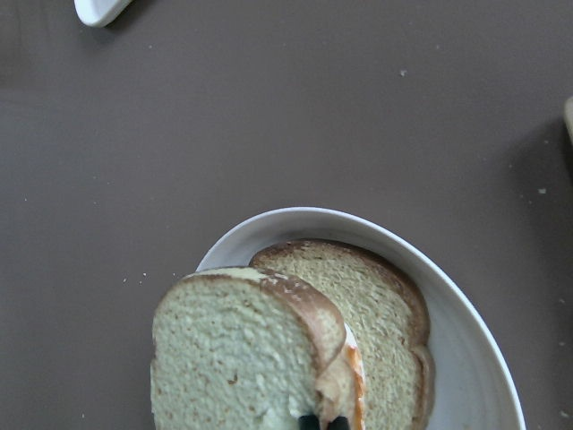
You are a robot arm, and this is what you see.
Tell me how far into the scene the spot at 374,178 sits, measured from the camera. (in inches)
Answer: about 8.6 in
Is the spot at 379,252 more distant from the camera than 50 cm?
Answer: no
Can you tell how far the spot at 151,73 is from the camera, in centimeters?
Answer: about 32.4 cm
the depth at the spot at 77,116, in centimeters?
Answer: about 38.9 cm
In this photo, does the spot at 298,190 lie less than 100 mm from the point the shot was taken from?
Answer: no
